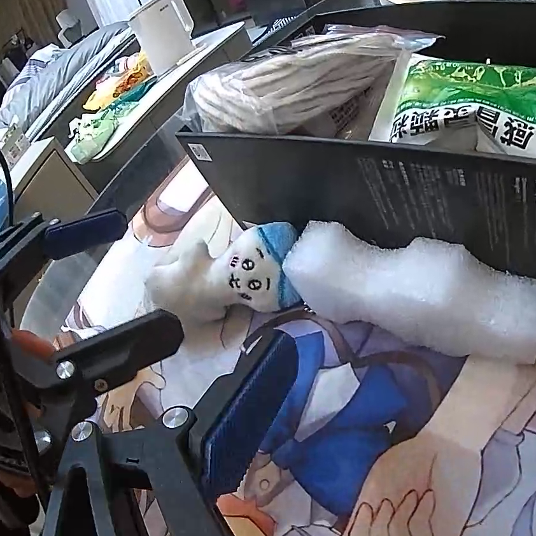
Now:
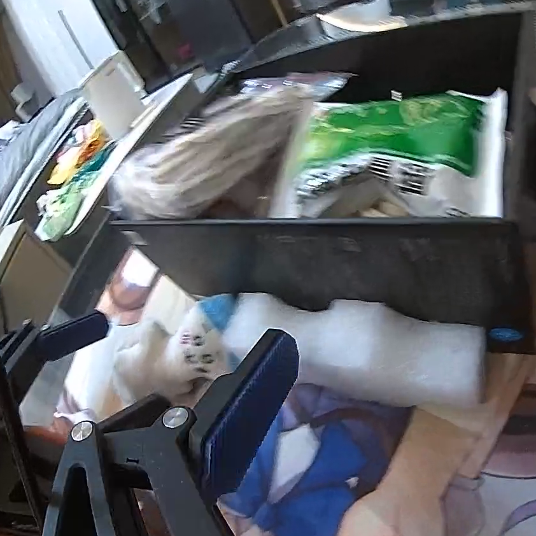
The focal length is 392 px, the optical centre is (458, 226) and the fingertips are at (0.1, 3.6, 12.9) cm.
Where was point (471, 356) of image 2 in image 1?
out of view
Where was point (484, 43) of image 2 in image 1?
out of view
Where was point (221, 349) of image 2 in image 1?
[273, 276]
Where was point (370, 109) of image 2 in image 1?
[468, 67]
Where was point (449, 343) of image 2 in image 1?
[519, 295]
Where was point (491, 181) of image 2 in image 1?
out of view
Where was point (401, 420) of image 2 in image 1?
[451, 369]
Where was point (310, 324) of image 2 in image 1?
[382, 261]
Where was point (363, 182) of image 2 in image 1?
[464, 128]
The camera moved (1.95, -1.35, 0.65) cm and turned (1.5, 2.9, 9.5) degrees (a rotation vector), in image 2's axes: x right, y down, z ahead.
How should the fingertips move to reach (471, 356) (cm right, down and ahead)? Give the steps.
Same point in image 1: out of view, so can't triangulate
Depth by eye ≈ 11.0 cm
Right of the camera ≈ 0.4 cm
Down from the camera ≈ 3.8 cm
From the fingertips = (right, down, depth) - fingertips = (0.4, 3.8, 11.0) - (0.1, 3.6, 12.9) = (0.3, 0.2, -1.9) cm
Between the fingers? yes
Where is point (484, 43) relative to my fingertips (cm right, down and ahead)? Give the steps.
Same point in image 1: out of view, so can't triangulate
Depth by eye ≈ 15.9 cm
Right of the camera ≈ 1.1 cm
Down from the camera ≈ -8.0 cm
From the fingertips = (right, down, depth) - fingertips = (1.1, -8.0, 15.9) - (0.1, 3.6, 12.9) = (1.0, -11.6, 3.0) cm
Between the fingers? no
